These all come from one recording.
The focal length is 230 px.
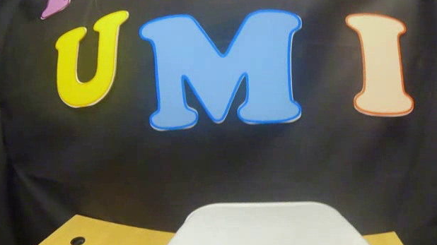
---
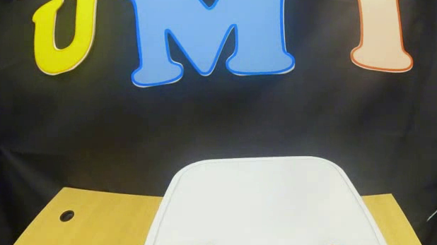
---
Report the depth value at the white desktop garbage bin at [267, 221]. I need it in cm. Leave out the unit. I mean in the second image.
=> 17.9
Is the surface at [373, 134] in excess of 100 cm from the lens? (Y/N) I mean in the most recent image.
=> N
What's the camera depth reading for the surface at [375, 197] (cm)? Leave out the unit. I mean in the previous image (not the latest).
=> 44.6
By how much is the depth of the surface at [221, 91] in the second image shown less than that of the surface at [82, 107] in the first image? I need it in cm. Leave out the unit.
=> 10.2
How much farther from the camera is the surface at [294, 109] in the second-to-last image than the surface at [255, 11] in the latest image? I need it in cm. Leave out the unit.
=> 6.5
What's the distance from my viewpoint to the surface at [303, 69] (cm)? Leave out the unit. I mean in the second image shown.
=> 42.2
